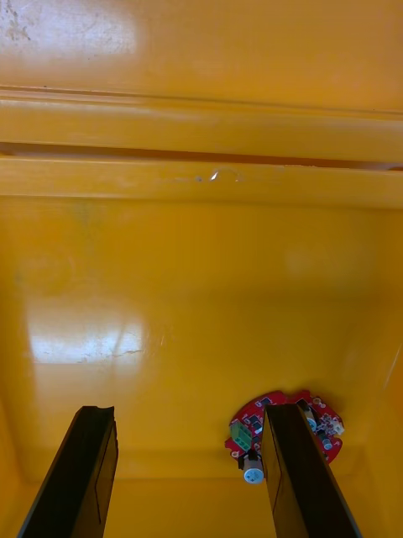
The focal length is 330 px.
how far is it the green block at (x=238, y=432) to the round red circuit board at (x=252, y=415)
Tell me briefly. Somewhere around 0.016 m.
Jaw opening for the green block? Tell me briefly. 0.015 m wide.
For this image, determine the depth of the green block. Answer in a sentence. The depth is 0.256 m.
